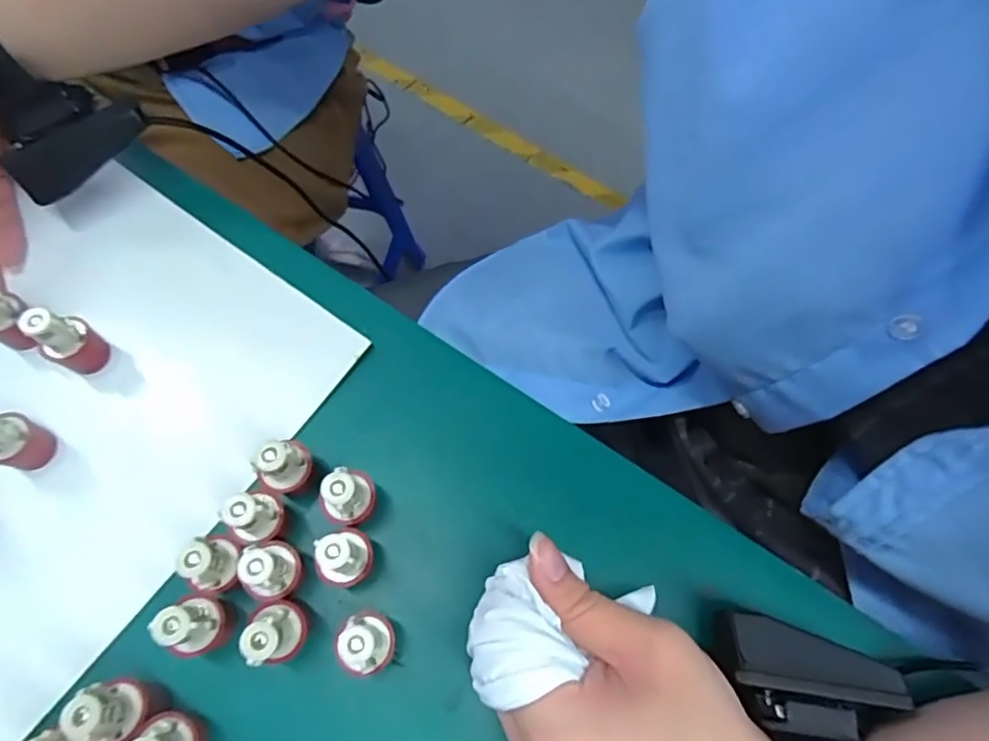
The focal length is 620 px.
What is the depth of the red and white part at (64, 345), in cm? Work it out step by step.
Edges: (19, 317), (109, 360)
Physical size ≈ 4.8 cm
Size in pixels = √((109 - 19)² + (360 - 317)²) = 100 px
Distance = focal length · physical size / size in pixels = 620 · 4.8 / 100 = 29.8 cm
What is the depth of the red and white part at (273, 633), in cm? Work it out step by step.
Edges: (240, 634), (308, 634)
Physical size ≈ 2.8 cm
Size in pixels = 308 - 240 = 68 px
Distance = focal length · physical size / size in pixels = 620 · 2.8 / 68 = 25.5 cm
